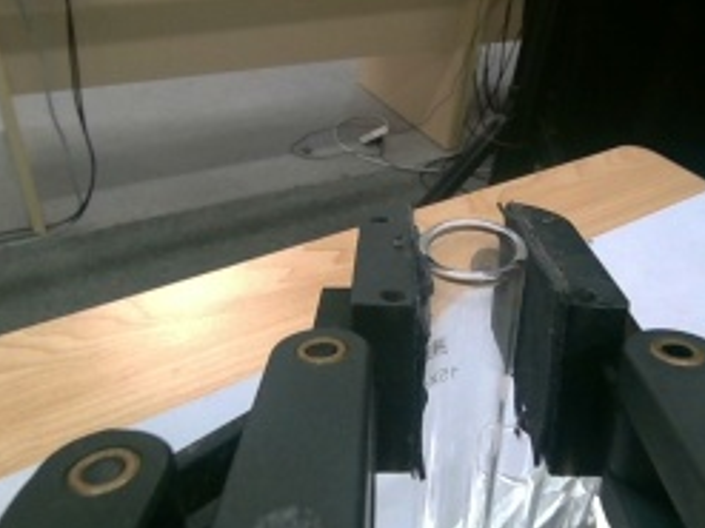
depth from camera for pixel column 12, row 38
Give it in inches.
Somewhere near 47 inches.
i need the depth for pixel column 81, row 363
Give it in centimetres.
About 32 centimetres.
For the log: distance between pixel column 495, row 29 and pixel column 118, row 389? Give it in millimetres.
They're about 1647 millimetres apart.
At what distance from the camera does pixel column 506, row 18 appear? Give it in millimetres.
Pixel column 506, row 18 sits about 1679 millimetres away.
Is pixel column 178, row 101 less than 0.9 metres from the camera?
No.
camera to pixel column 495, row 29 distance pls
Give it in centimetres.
It's roughly 170 centimetres from the lens.
